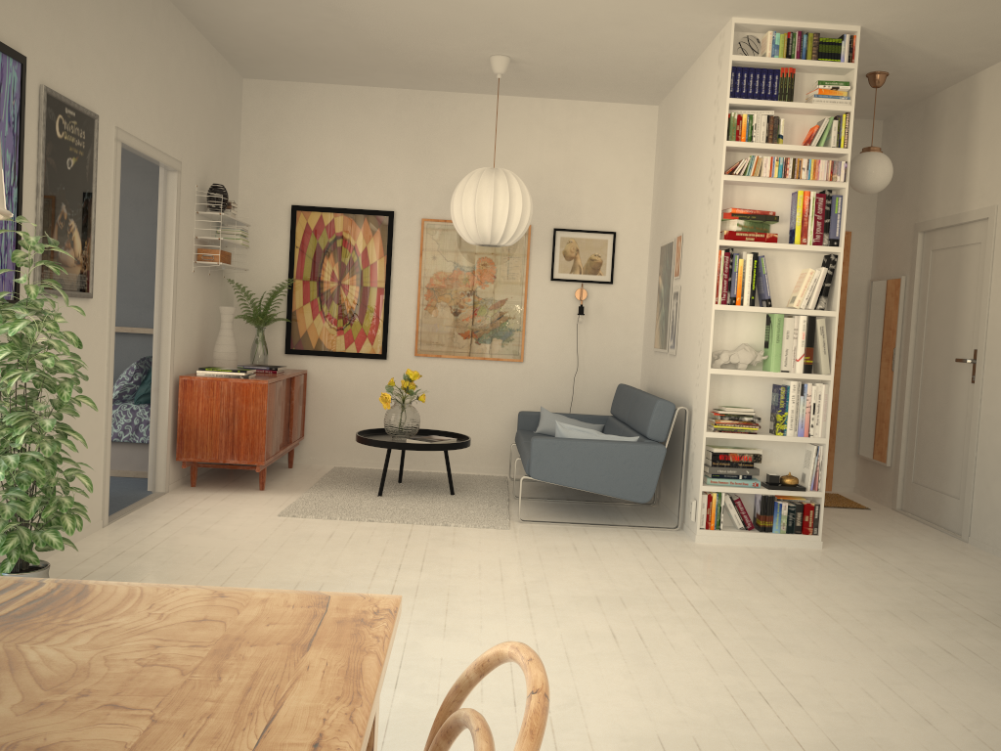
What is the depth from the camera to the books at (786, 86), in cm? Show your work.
Opposite edges: (786, 68), (786, 101)
Actual size parallel to the image plane ≈ 18.5 cm
Size in the image = 101 - 68 = 33 px
Focal length ≈ 870 px
Distance from the camera = focal length × actual size / size in the image = 870 × 18.5 / 33 = 487.7 cm
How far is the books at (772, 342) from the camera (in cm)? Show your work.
Opposite edges: (775, 313), (771, 371)
Actual size parallel to the image plane ≈ 33.0 cm
Size in the image = √((775 - 771)² + (371 - 313)²) = 58 px
Distance from the camera = focal length × actual size / size in the image = 870 × 33.0 / 58 = 495.0 cm
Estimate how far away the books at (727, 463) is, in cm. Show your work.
Opposite edges: (705, 462), (754, 466)
Actual size parallel to the image plane ≈ 28.3 cm
Size in the image = √((754 - 705)² + (466 - 462)²) = 49 px
Distance from the camera = focal length × actual size / size in the image = 870 × 28.3 / 49 = 502.5 cm
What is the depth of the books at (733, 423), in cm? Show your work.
Opposite edges: (707, 421), (757, 424)
Actual size parallel to the image plane ≈ 28.7 cm
Size in the image = √((757 - 707)² + (424 - 421)²) = 50 px
Distance from the camera = focal length × actual size / size in the image = 870 × 28.7 / 50 = 499.4 cm
